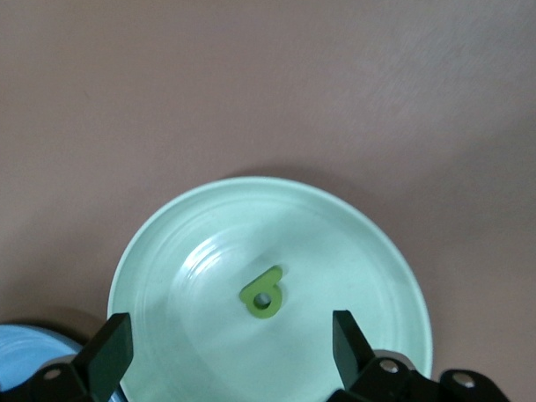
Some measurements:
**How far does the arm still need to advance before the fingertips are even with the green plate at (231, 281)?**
6.3 cm

